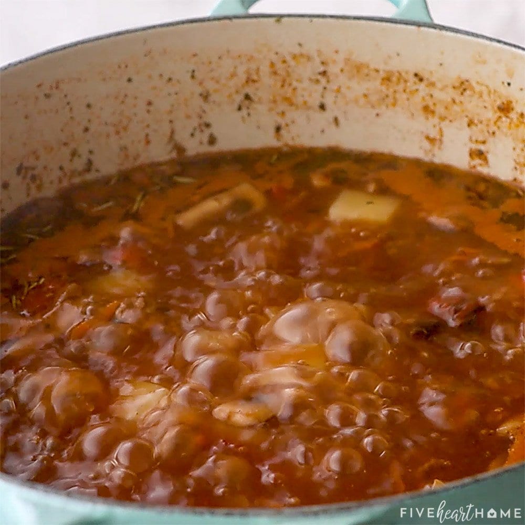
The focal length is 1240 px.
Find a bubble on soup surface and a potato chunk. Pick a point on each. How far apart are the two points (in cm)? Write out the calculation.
Bubble on soup surface: pixel (308, 321), depth ~ 43.7 cm
Potato chunk: pixel (221, 204), depth ~ 51.2 cm
Gap across the image ~ 5.6 cm
Depth gap = 51.2 - 43.7 = 7.5 cm
Straight-line distance = sqrt(gap across the image**2 + depth gap**2) = sqrt(5.6**2 + 7.5**2) = 9.4 cm
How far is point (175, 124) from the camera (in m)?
0.55
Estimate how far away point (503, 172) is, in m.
0.54
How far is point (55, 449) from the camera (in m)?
0.40
